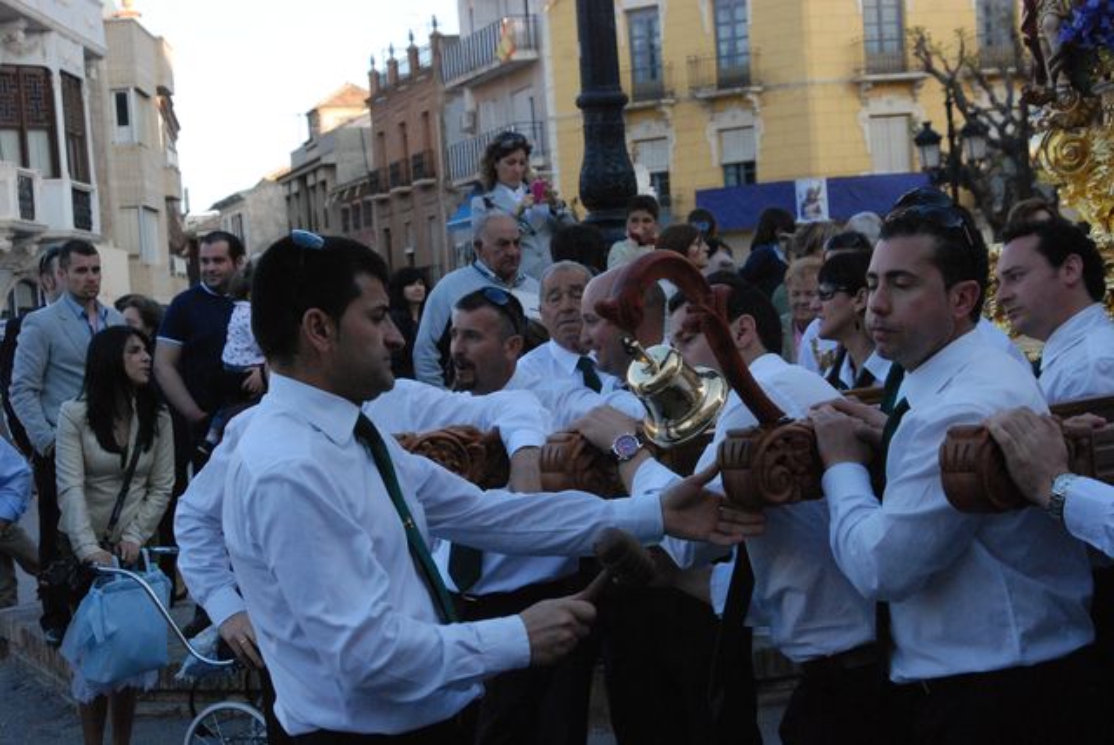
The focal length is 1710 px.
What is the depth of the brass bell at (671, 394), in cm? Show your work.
Edge pixels: (667, 343), (667, 449)
Real size: about 27.5 cm
Apparent size = 449 - 343 = 106 px
Distance from the camera = focal length * real size / apparent size = 1710 * 27.5 / 106 = 443.6 cm
